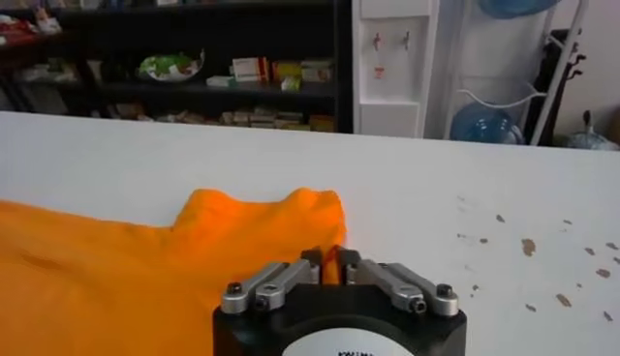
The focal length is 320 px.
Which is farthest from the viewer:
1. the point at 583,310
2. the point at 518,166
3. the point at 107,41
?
the point at 107,41

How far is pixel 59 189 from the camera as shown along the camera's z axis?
34.2 cm

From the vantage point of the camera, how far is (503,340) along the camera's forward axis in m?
0.175

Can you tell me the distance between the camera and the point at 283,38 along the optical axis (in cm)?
161.6

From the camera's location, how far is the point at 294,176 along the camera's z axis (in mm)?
323

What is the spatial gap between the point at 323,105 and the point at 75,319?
5.474 feet

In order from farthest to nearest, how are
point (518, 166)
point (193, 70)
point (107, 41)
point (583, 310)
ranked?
point (107, 41) > point (193, 70) > point (518, 166) > point (583, 310)

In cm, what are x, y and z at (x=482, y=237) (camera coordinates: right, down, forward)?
(12.7, 4.4, 23.7)

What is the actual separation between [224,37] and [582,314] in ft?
6.060

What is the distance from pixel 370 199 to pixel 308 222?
63 millimetres

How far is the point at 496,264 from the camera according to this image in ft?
0.709

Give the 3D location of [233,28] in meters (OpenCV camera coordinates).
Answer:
(-0.418, -0.792, 1.656)

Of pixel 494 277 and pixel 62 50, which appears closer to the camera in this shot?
pixel 494 277

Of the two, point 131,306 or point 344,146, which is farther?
point 344,146

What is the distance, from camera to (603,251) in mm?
218

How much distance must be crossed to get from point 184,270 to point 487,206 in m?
0.246

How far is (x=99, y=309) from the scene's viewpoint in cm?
21.2

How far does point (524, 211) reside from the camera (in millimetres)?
255

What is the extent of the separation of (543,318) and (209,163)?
323mm

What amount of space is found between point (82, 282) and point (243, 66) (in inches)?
62.19

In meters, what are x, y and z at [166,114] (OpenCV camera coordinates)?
(-0.943, -0.414, 2.020)

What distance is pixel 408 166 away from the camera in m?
0.321

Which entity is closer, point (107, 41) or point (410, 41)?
point (410, 41)
